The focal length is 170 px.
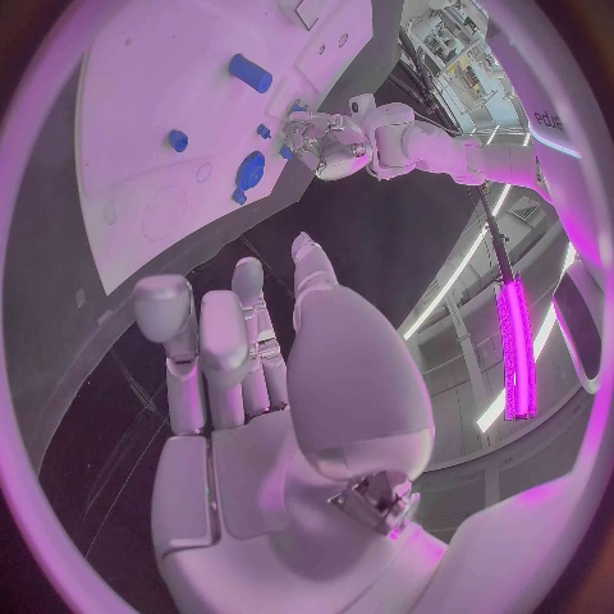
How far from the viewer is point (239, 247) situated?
0.82 m

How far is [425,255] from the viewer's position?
1009mm

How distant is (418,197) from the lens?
0.87m

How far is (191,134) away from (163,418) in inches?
29.90

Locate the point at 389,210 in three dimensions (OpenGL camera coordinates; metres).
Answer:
(0.544, 0.479, -0.923)

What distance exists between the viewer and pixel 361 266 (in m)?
1.07

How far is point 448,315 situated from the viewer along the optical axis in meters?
1.98

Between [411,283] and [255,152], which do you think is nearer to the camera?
[255,152]

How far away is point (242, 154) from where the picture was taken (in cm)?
20.4

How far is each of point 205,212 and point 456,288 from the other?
2991mm

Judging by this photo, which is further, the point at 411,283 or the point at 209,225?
the point at 411,283

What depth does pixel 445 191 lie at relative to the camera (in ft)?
2.71

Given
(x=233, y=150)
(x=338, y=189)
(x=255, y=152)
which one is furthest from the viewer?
(x=338, y=189)

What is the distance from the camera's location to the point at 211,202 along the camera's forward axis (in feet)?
0.73

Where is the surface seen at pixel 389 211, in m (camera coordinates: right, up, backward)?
(0.544, 0.472, -0.924)

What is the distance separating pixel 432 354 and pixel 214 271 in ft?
9.26

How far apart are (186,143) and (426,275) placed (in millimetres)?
1398
